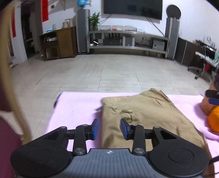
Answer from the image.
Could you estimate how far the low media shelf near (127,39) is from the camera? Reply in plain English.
Its depth is about 5.8 ft.

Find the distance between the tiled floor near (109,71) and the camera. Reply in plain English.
It's about 4.4 ft away.

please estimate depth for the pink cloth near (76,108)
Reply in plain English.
It's about 1.0 ft away.

